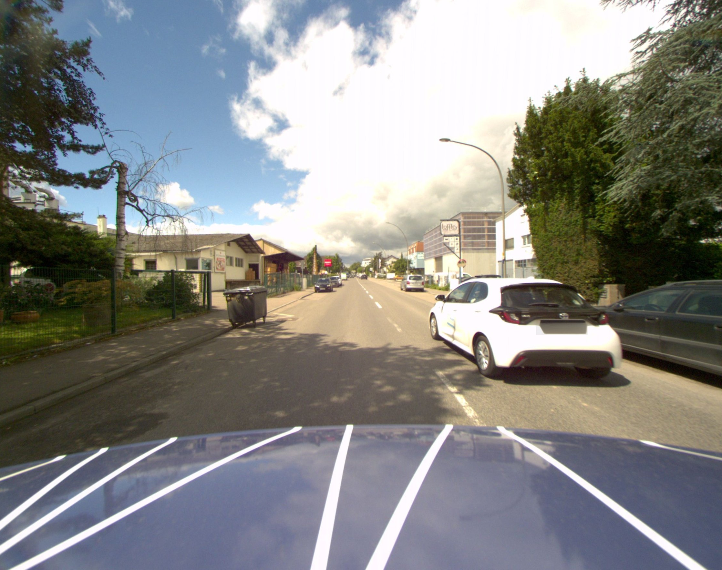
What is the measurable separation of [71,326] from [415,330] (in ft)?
34.0

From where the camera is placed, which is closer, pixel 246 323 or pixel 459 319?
pixel 459 319

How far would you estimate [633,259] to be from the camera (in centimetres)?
1036

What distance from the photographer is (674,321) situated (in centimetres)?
461

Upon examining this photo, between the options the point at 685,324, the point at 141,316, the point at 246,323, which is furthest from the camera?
the point at 141,316

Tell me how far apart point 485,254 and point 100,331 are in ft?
173

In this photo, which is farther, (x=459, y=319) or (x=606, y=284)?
(x=606, y=284)

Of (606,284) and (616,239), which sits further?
(606,284)

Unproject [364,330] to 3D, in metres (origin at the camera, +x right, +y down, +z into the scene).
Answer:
(0.06, 1.39, 8.90)

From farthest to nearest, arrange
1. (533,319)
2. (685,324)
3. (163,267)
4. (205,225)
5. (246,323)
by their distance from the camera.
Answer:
1. (163,267)
2. (205,225)
3. (246,323)
4. (685,324)
5. (533,319)

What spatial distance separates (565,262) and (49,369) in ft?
50.3

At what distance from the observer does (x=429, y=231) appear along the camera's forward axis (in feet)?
240

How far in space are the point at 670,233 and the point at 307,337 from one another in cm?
1015

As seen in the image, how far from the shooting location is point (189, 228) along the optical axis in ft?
37.9

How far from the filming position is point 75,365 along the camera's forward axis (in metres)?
5.42

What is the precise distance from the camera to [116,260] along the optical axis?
12.1 metres

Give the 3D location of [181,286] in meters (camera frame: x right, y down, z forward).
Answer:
(-7.32, 0.07, 11.65)

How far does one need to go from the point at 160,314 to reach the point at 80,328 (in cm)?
239

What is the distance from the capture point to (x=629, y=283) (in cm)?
1067

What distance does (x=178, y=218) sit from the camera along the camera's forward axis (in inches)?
434

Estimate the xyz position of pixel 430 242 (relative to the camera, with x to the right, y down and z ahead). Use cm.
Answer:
(1687, -1046, 7315)

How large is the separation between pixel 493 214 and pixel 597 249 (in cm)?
4549

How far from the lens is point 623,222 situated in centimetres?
919
